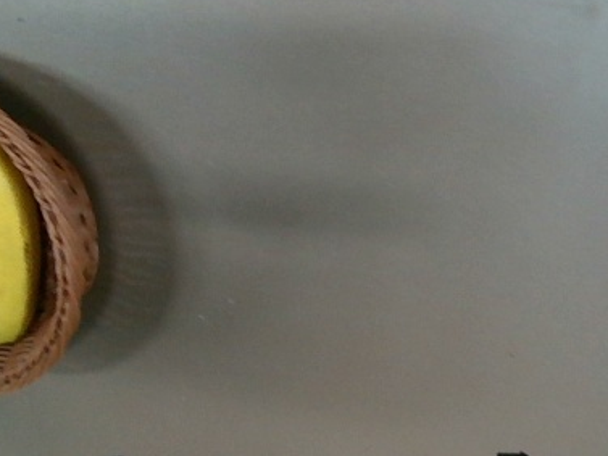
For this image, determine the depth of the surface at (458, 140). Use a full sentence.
The depth of the surface at (458, 140) is 38.9 centimetres.
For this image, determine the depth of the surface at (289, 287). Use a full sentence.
The depth of the surface at (289, 287) is 45.5 centimetres.
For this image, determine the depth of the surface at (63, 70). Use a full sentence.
The depth of the surface at (63, 70) is 45.3 centimetres.
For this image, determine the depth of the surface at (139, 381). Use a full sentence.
The depth of the surface at (139, 381) is 52.2 centimetres.
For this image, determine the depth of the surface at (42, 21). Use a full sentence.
The depth of the surface at (42, 21) is 44.6 centimetres.
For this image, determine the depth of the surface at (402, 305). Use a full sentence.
The depth of the surface at (402, 305) is 43.5 centimetres.
